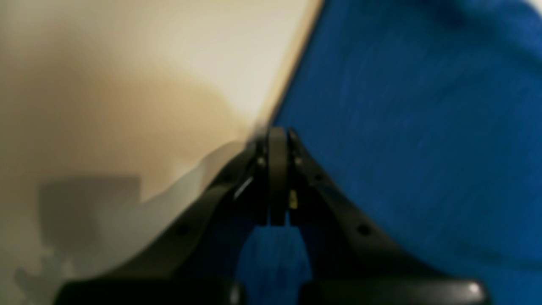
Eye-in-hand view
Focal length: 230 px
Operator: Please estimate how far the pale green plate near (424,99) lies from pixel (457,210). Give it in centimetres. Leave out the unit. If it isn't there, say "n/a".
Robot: n/a
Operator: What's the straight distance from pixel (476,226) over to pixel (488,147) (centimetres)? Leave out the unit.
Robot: 5.8
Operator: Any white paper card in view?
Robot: No
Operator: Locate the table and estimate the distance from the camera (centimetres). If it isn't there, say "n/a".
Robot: (127,64), 12.3 centimetres
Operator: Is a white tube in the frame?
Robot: No
